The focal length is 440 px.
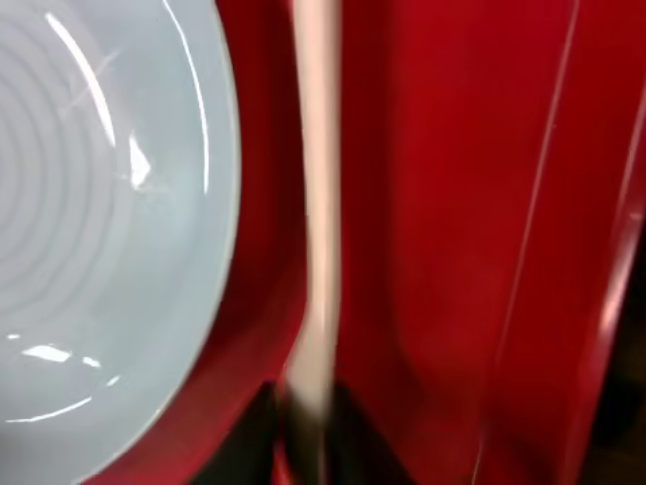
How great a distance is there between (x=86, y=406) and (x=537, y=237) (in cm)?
13.0

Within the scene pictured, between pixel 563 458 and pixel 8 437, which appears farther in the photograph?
pixel 8 437

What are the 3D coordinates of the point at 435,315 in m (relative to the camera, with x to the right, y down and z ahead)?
(0.027, 0.018, 0.108)

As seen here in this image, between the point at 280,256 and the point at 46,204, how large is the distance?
69 mm

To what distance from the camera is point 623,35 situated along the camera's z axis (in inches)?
3.60

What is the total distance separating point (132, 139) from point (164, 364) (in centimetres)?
6.1

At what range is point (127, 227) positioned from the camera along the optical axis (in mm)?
116

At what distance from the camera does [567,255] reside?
98mm

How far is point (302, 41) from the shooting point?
103 millimetres

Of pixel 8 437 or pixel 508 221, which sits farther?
pixel 8 437

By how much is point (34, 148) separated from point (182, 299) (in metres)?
0.06

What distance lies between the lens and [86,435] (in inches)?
4.86

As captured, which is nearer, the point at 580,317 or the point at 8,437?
the point at 580,317

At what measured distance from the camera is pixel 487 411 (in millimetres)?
107

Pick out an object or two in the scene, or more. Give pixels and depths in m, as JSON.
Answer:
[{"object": "pale blue plate", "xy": [39, 231], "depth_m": 0.120}, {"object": "white spoon", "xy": [316, 175], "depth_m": 0.107}]

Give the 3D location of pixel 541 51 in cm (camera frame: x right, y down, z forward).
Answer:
(4.9, -4.3, 9.9)

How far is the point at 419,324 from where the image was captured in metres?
0.11

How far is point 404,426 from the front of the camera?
112 mm
